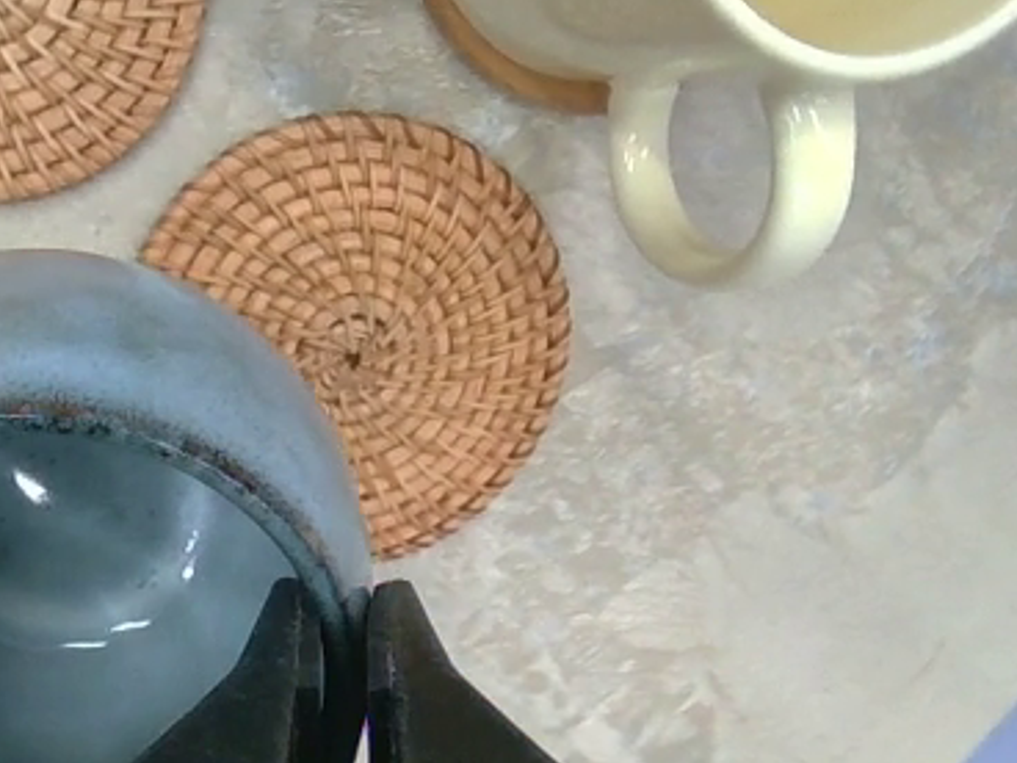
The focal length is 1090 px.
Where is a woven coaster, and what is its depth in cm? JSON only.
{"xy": [379, 319], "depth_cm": 25.5}
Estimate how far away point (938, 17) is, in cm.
16.5
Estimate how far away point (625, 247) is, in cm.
26.9
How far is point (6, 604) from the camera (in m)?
0.19
